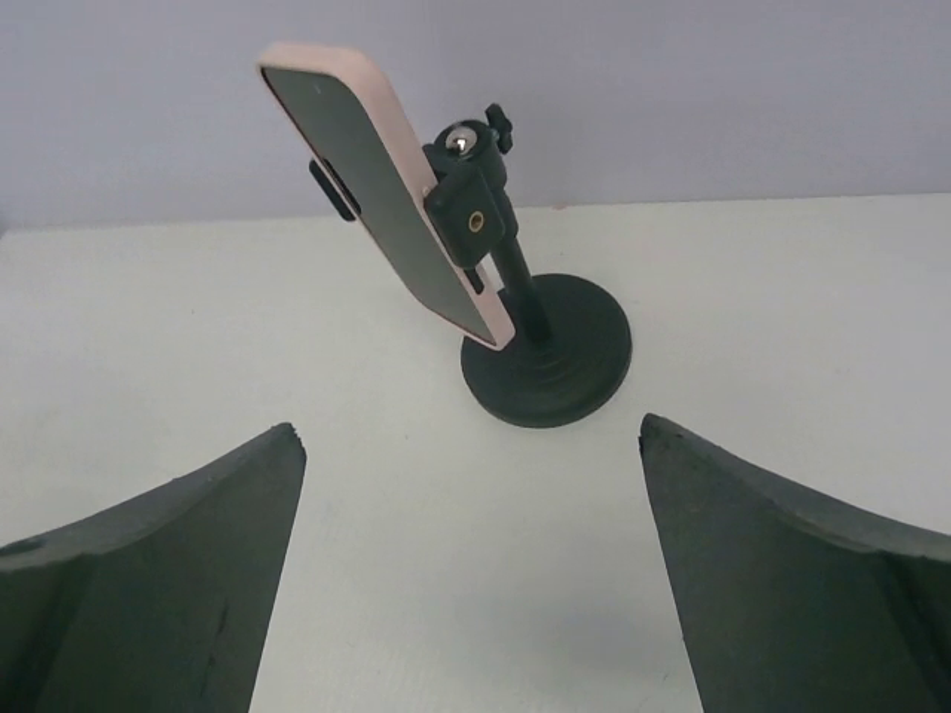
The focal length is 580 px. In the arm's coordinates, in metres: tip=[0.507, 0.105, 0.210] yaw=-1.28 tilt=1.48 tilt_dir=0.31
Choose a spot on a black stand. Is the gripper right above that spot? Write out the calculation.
Black stand: pixel (566, 360)
Going straight down, the gripper lands at: (583, 595)
Error right in the picture ≈ 0.006 m (as if seen from straight overhead; perspective puts the point's pixel left of the landing spot)
Error up in the picture ≈ 0.136 m
Picture right, in the arm's axes = (cos(yaw), sin(yaw)) = (cos(-1.28), sin(-1.28)) = (0.287, -0.958)
Picture up, in the arm's axes = (-sin(yaw), cos(yaw)) = (0.958, 0.287)
Move = error right * picture right + error up * picture up = 0.006 * (0.287, -0.958) + 0.136 * (0.958, 0.287) = (0.132, 0.033) m
Goal = tip + move = (0.507, 0.105) + (0.132, 0.033) = (0.639, 0.138) m
Distance to move = sqrt(0.132^2 + 0.033^2) = 0.136 m
Lined up (within 0.02 m)? 0.136 >= 0.02, so no
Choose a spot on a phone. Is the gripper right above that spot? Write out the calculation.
Phone: pixel (372, 167)
Going straight down, the gripper lands at: (583, 595)
Error right in the picture ≈ -0.035 m
Error up in the picture ≈ 0.107 m
Picture right, in the arm's axes = (cos(yaw), sin(yaw)) = (cos(-1.28), sin(-1.28)) = (0.287, -0.958)
Picture up, in the arm's axes = (-sin(yaw), cos(yaw)) = (0.958, 0.287)
Move = error right * picture right + error up * picture up = -0.035 * (0.287, -0.958) + 0.107 * (0.958, 0.287) = (0.092, 0.064) m
Goal = tip + move = (0.507, 0.105) + (0.092, 0.064) = (0.599, 0.169) m
Distance to move = sqrt(0.092^2 + 0.064^2) = 0.112 m
Lined up (within 0.02 m)? 0.112 >= 0.02, so no
